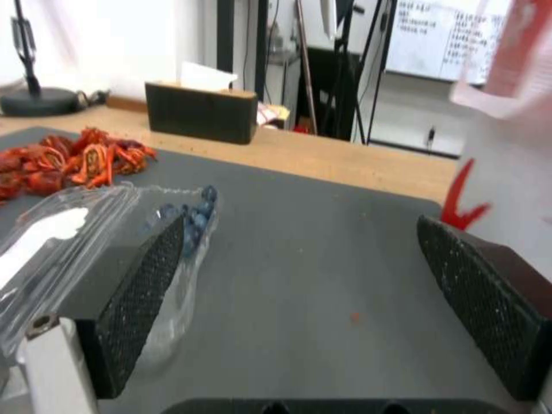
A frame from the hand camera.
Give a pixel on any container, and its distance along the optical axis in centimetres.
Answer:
column 110, row 230, 27.2 centimeters
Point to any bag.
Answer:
column 508, row 149
